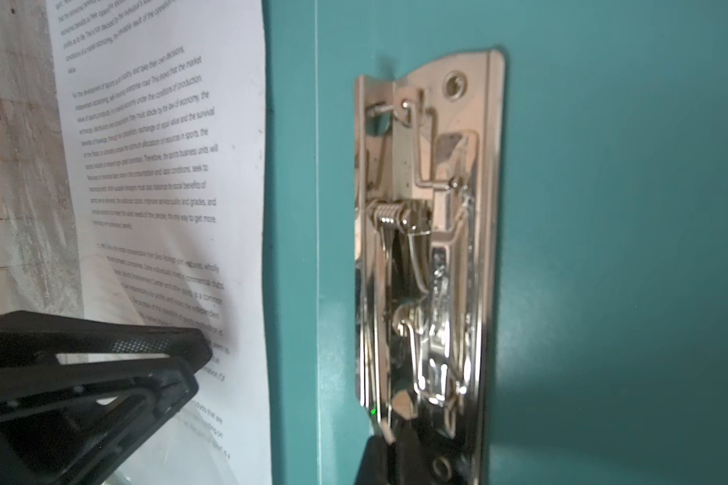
Suppose a coordinate system puts the metal clip at (427, 118) at a lower x than the page at (153, 9). Toward which image side, left or right, does x increase?
A) right
B) left
=> B) left
Should someone behind the camera, looking the same way, grab the page at (153, 9) with their left or right hand to avoid reaching across their body?
A) right
B) left
=> B) left
Would a camera move just long enough to touch the page at (153, 9) be too short to touch the metal clip at (427, 118)?
A) no
B) yes
=> A) no
Suppose you skip the page at (153, 9) except when it is farther from the camera than the metal clip at (427, 118). Do you skip the page at (153, 9)?
A) no
B) yes
=> A) no
